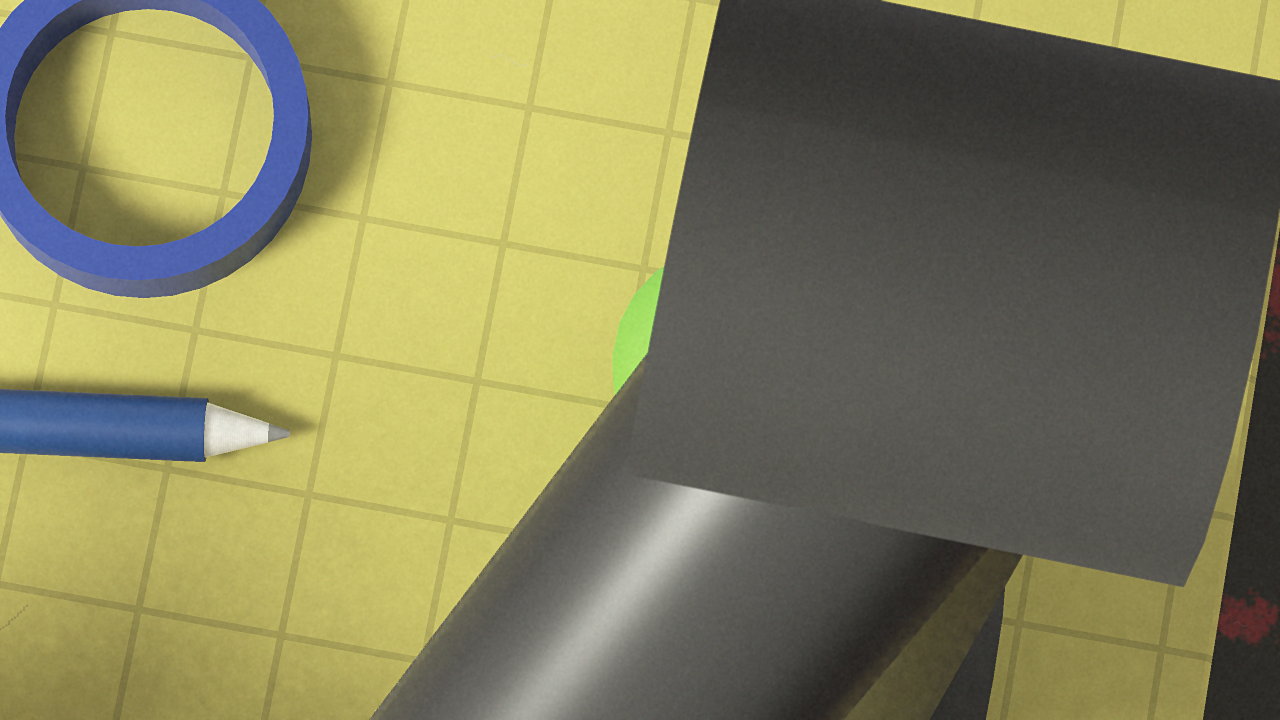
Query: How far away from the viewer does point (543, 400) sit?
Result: 4.4 feet, roughly.
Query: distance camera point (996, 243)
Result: Around 2.4 feet.
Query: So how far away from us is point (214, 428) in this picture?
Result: The camera is 4.4 feet from point (214, 428).
